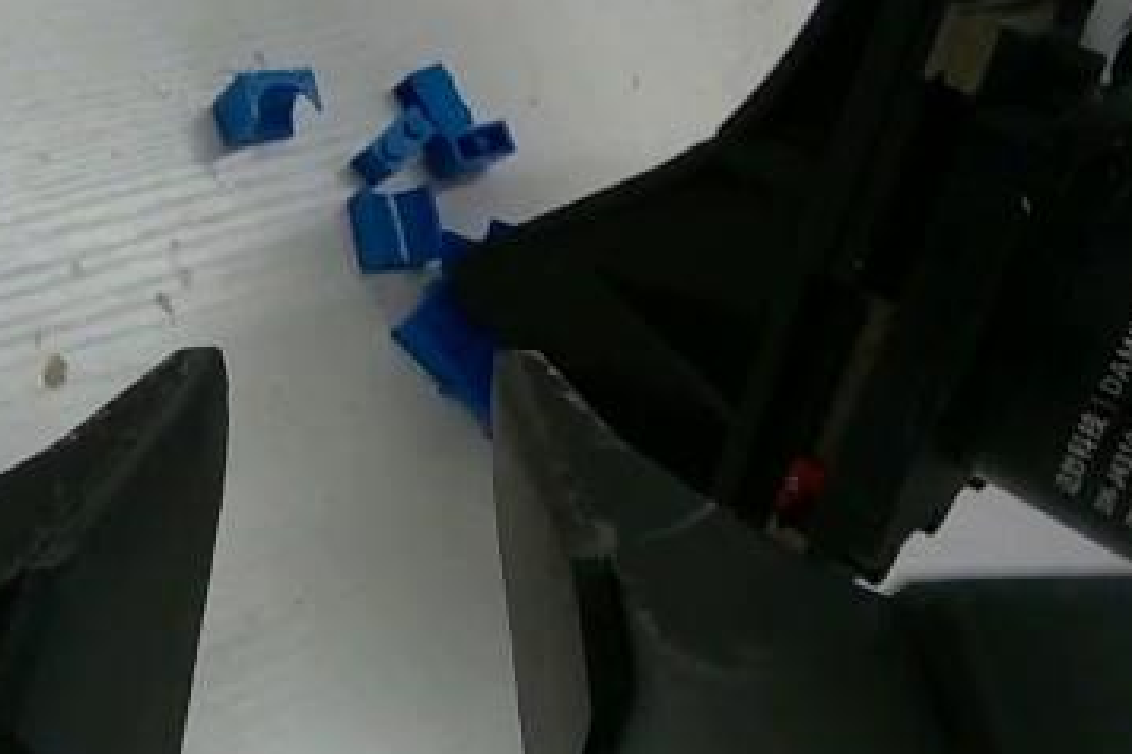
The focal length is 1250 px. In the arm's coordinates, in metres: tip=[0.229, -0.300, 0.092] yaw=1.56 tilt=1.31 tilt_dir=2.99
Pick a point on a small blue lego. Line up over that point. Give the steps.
Small blue lego: at (399, 230)
Going straight down, the gripper lands at: (163, 499)
Error right in the picture ~ 0.043 m
Error up in the picture ~ 0.057 m
Picture right, in the arm's axes = (cos(yaw), sin(yaw)) = (cos(1.56), sin(1.56)) = (0.011, 1.000)
Picture up, in the arm's axes = (-sin(yaw), cos(yaw)) = (-1.000, 0.011)
Move = error right * picture right + error up * picture up = 0.043 * (0.011, 1.000) + 0.057 * (-1.000, 0.011) = (-0.057, 0.044) m
Target = tip + move = (0.229, -0.300) + (-0.057, 0.044) = (0.172, -0.256) m
Distance to move = sqrt((-0.057)**2 + 0.044**2) = 0.072 m
Lined up before the move (within 0.02 m)? 0.072 >= 0.02, so no
